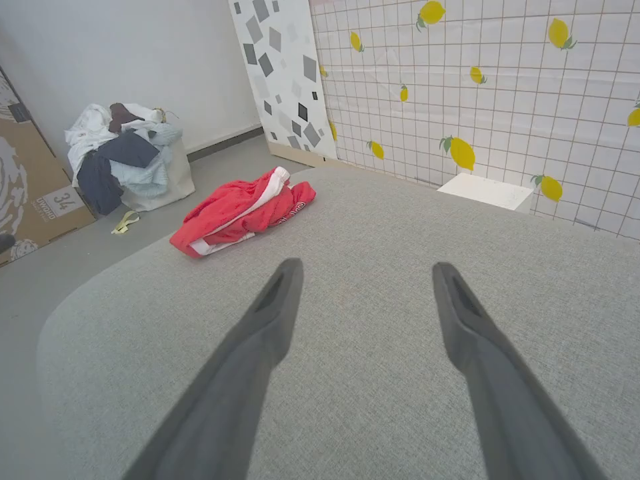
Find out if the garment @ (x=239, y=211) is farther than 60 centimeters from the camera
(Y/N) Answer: N
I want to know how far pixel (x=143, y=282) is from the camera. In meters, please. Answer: That's 0.438 meters.
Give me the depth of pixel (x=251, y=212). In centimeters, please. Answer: I'd say 42.8 centimeters.
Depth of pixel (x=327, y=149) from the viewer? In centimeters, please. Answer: About 141.8 centimeters.
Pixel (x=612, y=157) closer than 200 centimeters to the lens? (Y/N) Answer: Y
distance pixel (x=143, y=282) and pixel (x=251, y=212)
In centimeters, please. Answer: They're about 16.2 centimeters apart.
